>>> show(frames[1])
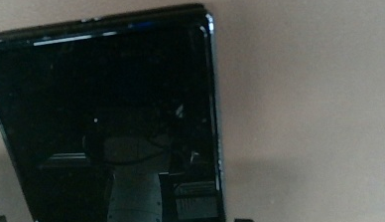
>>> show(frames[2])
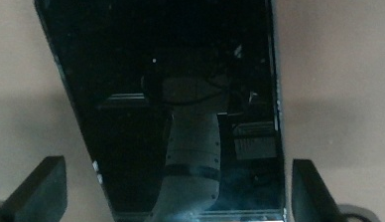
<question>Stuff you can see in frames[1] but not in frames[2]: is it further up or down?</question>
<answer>up</answer>
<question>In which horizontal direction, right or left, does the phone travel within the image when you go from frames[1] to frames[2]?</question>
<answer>right</answer>
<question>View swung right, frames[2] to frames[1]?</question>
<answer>yes</answer>
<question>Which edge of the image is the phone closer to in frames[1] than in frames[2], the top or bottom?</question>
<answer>bottom</answer>
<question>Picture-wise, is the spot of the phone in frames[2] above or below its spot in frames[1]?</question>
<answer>above</answer>
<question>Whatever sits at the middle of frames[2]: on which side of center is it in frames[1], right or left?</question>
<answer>left</answer>
